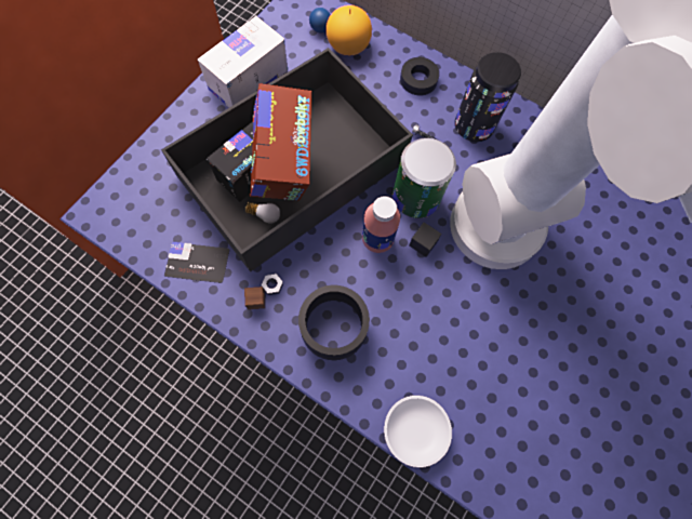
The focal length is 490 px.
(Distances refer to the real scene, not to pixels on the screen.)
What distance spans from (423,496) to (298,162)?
1.028 meters

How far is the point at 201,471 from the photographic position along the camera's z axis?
51.20 inches

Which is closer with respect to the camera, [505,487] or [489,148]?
[505,487]

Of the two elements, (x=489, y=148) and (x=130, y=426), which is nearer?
(x=489, y=148)

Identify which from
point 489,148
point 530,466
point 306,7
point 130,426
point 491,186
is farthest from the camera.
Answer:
point 130,426

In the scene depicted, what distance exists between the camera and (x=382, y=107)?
0.734 meters

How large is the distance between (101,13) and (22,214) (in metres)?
0.885

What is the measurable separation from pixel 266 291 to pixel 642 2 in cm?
52.8

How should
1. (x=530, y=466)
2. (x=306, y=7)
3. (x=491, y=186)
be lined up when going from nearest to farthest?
(x=491, y=186)
(x=530, y=466)
(x=306, y=7)

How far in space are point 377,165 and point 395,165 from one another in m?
0.057

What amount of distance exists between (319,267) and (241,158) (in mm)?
192

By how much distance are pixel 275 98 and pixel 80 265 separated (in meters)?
1.123

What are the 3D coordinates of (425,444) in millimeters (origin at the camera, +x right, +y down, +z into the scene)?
(103, 240, 640)

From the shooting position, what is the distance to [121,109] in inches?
43.37

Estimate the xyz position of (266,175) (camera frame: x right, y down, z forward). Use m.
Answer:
(-0.100, -0.105, 0.622)

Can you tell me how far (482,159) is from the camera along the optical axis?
79.2 cm

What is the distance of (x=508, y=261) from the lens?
69.8 cm

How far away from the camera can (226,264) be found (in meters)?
0.720

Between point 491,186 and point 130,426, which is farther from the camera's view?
point 130,426

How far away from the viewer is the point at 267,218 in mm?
720

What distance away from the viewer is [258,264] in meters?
0.716

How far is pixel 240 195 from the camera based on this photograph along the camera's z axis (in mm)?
738

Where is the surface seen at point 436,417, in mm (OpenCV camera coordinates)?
(118, 208, 647)
